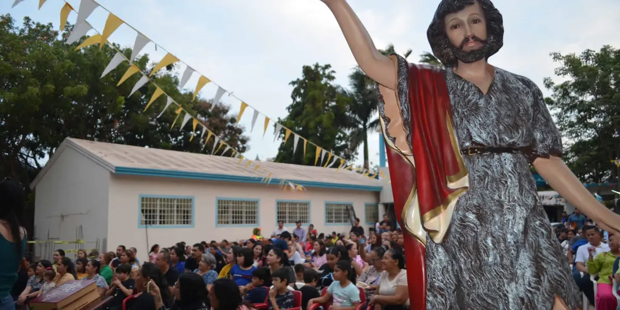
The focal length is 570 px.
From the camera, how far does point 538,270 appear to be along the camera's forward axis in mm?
2029

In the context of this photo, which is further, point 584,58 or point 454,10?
point 584,58

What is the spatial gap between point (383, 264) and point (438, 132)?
13.4 feet

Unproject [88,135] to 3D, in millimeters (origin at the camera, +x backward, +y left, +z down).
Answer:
(-23422, 9156, -823)

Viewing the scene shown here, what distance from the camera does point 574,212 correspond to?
1573cm

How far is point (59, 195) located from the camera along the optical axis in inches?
666

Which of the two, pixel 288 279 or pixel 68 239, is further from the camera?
pixel 68 239

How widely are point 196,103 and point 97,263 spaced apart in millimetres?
20730

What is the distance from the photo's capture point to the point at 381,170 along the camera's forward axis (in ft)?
76.1

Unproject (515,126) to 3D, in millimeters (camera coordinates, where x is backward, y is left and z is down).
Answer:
(-2217, -806, -110)

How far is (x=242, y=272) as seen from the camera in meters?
7.91

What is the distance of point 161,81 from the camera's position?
76.5ft

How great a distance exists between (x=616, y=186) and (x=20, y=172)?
23984 mm

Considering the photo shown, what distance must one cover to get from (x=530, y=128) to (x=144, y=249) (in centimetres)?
1433

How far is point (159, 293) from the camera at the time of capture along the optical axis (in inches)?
224

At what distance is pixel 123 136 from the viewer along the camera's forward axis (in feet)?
84.5

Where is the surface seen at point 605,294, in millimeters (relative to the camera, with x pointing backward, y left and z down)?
(-6910, -3603, 1705)

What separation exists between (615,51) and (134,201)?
744 inches

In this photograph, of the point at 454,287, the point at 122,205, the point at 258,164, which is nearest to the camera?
the point at 454,287

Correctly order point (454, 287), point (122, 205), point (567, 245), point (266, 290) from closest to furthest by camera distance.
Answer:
point (454, 287) < point (266, 290) < point (567, 245) < point (122, 205)

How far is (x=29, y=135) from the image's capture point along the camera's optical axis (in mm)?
22781

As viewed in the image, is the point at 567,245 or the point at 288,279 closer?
the point at 288,279

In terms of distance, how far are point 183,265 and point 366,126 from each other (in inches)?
956
